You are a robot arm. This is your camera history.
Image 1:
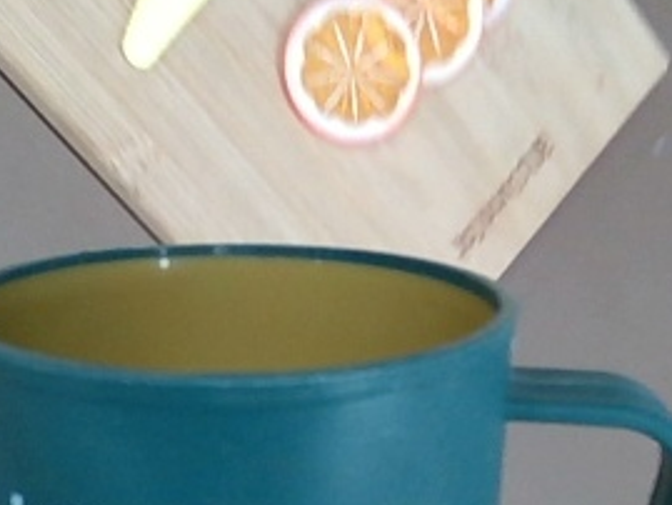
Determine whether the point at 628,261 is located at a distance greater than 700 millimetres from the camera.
no
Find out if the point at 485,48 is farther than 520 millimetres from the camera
no
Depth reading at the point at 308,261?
about 162 millimetres
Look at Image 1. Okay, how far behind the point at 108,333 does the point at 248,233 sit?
about 204 millimetres
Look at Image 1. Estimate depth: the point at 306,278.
about 163 millimetres
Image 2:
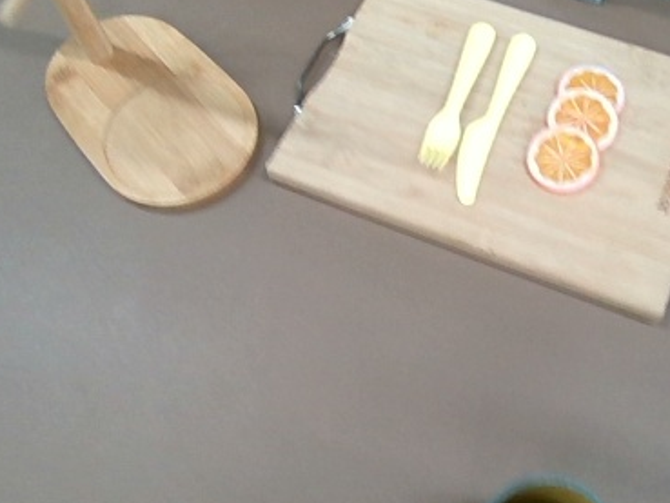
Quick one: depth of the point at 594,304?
about 513 millimetres
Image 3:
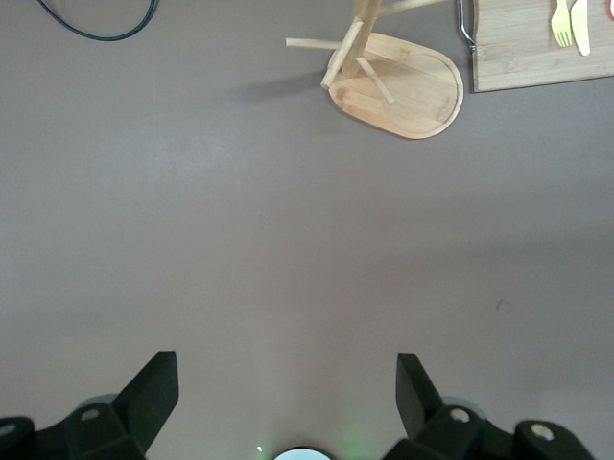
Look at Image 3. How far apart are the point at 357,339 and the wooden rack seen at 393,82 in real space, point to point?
about 438 millimetres
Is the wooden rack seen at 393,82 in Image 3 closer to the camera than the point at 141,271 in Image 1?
no
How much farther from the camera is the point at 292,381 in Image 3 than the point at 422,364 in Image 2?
176 millimetres
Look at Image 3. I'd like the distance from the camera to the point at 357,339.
about 666 millimetres
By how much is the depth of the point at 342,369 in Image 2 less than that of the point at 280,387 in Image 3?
173 millimetres
